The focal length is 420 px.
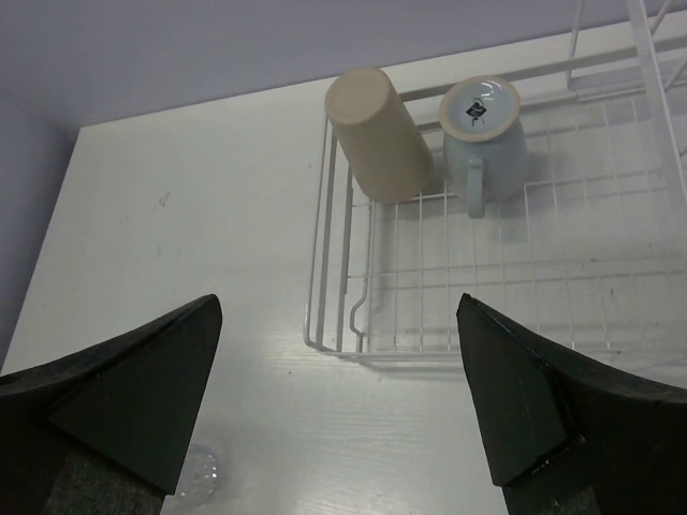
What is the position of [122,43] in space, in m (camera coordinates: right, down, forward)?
(-0.323, -0.298, 0.586)

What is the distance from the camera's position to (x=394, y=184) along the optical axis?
43.2 centimetres

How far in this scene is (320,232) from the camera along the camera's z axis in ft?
1.747

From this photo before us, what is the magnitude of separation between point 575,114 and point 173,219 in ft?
1.816

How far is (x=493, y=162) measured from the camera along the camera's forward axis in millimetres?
372

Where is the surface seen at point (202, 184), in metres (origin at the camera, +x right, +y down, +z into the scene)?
(-0.225, -0.107, 0.632)

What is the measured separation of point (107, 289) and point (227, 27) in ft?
1.350

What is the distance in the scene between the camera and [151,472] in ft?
0.336

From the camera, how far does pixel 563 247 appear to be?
0.429 m

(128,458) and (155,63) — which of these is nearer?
(128,458)

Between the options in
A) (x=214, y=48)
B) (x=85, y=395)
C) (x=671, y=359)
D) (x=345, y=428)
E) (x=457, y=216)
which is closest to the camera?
(x=85, y=395)

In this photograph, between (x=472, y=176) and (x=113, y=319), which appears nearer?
(x=472, y=176)

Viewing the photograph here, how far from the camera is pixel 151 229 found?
0.637 meters

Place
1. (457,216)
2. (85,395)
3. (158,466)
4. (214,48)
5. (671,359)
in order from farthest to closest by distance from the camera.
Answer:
(214,48)
(457,216)
(671,359)
(158,466)
(85,395)

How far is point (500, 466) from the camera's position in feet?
0.349

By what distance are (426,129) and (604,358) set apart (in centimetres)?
31.4

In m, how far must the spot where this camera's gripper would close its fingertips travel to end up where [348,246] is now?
0.356

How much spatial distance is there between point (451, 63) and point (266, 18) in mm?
243

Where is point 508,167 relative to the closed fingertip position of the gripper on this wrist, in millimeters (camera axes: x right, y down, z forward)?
(148, -98, 236)

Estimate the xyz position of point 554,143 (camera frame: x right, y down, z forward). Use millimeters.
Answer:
(226, -125, 468)

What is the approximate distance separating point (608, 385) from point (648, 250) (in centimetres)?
40.7

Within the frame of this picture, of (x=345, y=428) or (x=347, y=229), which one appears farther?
(x=347, y=229)

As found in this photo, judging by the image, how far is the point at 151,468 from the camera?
10.2cm

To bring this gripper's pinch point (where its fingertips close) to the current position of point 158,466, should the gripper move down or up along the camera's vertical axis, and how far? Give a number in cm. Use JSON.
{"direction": "down", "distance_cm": 3.5}

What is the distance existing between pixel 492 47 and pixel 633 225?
285 mm

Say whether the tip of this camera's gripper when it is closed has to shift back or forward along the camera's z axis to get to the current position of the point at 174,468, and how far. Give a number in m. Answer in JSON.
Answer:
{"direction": "back", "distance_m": 0.034}

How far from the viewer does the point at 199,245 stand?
1.948ft
